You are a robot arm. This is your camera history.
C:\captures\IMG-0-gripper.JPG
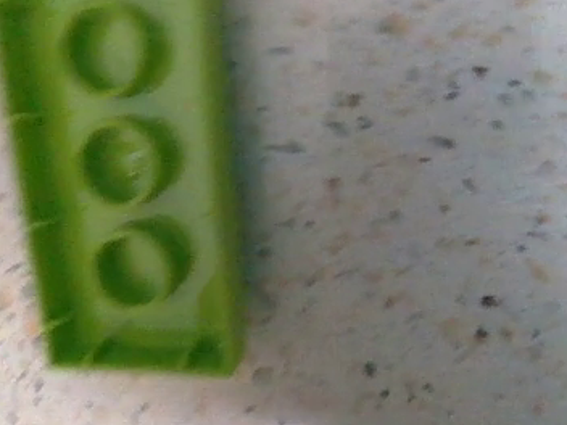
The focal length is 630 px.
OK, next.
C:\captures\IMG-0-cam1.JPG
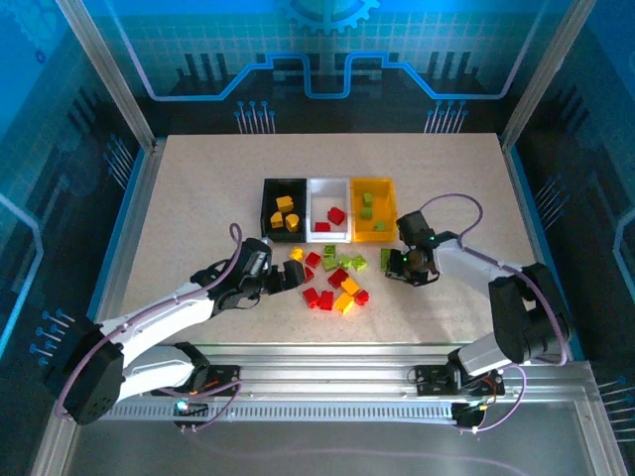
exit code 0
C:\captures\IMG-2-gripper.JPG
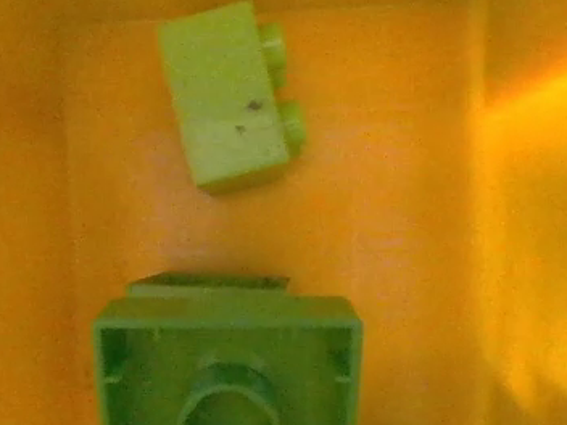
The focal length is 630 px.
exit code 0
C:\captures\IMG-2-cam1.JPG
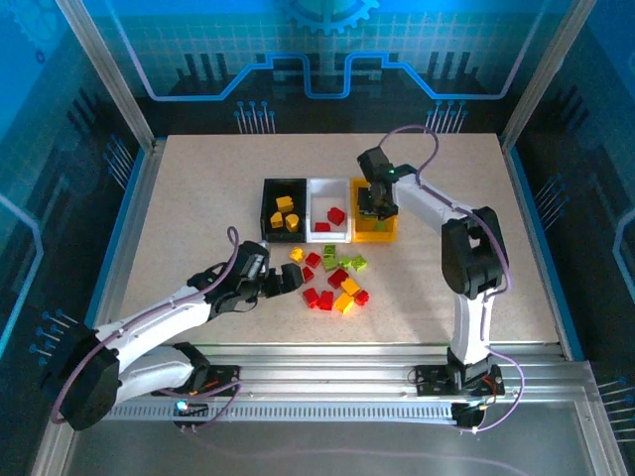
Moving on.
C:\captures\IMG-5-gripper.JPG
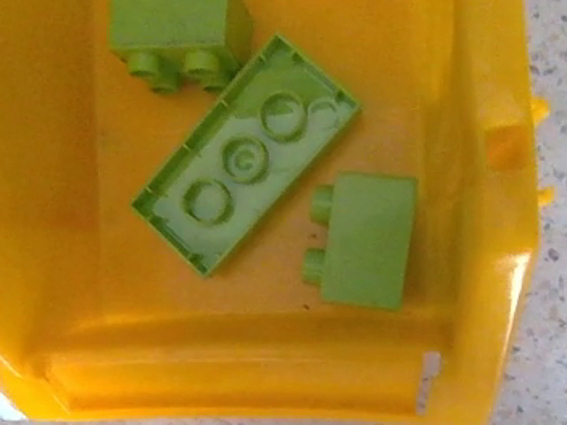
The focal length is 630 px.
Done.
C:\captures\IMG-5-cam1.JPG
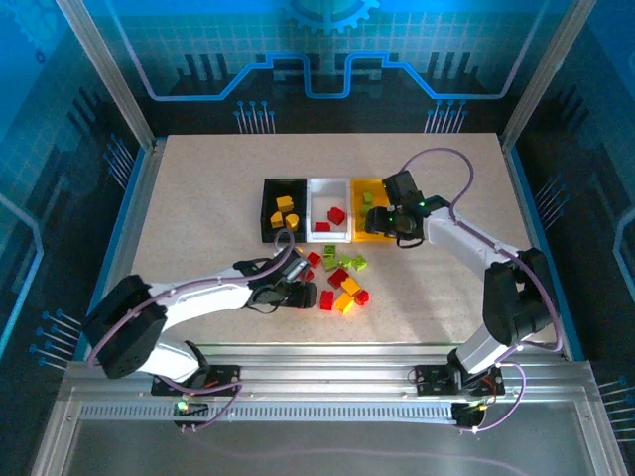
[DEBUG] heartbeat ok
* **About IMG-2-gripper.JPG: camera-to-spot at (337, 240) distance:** 0.151 m
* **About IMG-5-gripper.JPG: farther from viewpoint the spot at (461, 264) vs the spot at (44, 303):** The spot at (44, 303)
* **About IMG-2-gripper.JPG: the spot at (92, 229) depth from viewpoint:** 0.150 m
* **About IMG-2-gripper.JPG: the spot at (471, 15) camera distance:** 0.152 m
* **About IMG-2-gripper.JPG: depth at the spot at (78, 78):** 0.151 m
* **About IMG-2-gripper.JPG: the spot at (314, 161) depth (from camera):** 0.152 m
